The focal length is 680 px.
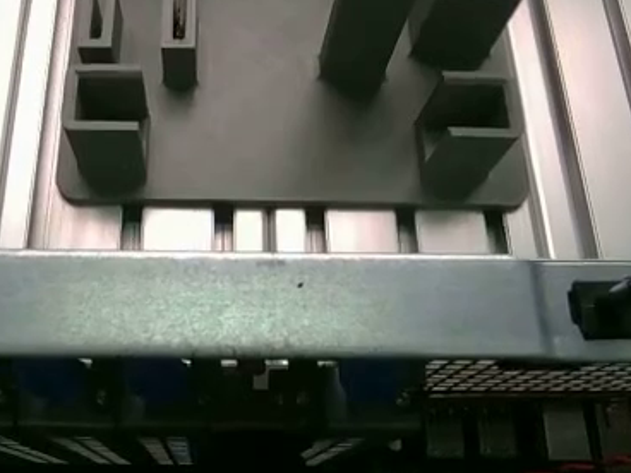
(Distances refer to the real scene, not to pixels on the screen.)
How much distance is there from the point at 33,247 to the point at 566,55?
0.897ft

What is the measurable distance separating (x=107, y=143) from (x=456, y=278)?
0.623 ft

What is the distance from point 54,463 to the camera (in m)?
0.212

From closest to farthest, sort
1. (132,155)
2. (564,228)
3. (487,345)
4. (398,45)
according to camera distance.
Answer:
1. (487,345)
2. (132,155)
3. (564,228)
4. (398,45)

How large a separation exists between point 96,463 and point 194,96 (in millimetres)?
170

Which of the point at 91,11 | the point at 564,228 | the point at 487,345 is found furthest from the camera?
the point at 564,228

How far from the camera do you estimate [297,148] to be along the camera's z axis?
307 millimetres

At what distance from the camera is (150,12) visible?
325mm

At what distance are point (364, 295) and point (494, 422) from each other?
0.153 meters

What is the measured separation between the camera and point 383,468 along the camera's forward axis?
239mm

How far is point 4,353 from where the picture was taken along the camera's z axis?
9.3cm

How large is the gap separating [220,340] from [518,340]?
4.5cm

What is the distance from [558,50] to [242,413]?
288mm

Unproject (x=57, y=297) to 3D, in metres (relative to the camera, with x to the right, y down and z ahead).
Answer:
(-0.038, 0.009, 0.097)

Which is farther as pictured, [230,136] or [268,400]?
[230,136]

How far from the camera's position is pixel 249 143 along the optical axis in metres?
0.304

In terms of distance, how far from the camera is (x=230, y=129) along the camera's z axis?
30.6 centimetres

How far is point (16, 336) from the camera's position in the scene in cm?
9.3

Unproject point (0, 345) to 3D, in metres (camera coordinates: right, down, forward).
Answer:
(-0.046, 0.016, 0.093)

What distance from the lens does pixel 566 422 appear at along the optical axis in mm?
228

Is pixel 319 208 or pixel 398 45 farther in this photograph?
pixel 398 45

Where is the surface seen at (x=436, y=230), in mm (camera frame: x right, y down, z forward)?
(52, -3, 306)

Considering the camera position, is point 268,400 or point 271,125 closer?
point 268,400
